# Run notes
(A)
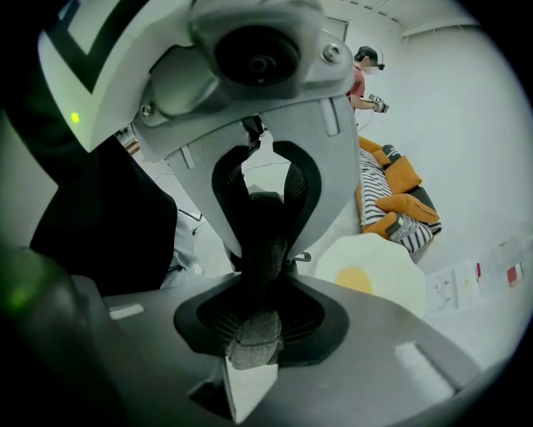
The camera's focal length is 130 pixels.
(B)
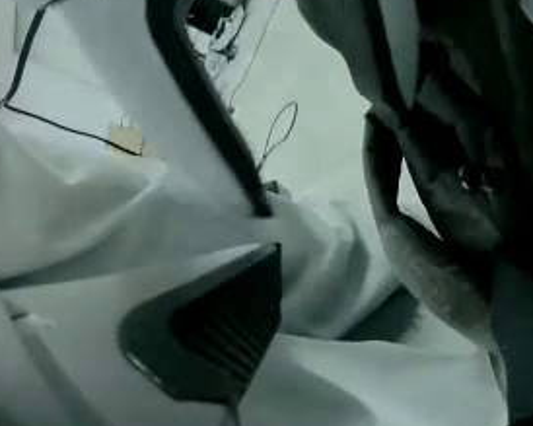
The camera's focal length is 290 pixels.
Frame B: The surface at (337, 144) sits 62.7 cm from the camera.
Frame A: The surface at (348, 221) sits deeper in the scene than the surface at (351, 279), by 48.6 cm.
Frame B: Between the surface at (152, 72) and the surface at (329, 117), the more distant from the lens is the surface at (329, 117).
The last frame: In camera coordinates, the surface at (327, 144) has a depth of 66.6 cm.
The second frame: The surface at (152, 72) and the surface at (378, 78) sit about 8.4 cm from each other.
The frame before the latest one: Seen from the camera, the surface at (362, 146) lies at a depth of 160.4 cm.
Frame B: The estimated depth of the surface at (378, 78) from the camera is 10.2 cm.
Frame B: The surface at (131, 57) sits 9.5 cm from the camera.
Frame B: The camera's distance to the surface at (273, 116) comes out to 102.1 cm.
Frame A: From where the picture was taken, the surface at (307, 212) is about 8.1 cm away.
